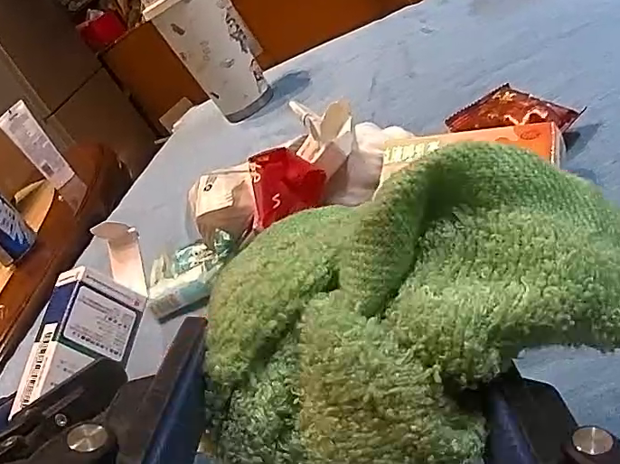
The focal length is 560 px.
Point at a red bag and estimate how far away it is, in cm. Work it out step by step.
Pixel: (286, 184)
Opposite edges: (254, 194), (318, 168)
Size in pixels = √((318 - 254)² + (194 - 168)²) = 69 px
Physical size ≈ 4.0 cm
Depth = focal length · physical size / size in pixels = 560 · 4.0 / 69 = 32.5 cm
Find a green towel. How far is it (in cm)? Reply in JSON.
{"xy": [355, 327], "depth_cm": 9.8}
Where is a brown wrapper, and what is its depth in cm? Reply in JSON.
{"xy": [506, 106], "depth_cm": 31.0}
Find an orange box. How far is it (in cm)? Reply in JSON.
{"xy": [541, 135], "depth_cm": 26.3}
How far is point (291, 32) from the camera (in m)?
2.631
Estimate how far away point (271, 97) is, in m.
0.657
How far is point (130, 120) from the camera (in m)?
2.453
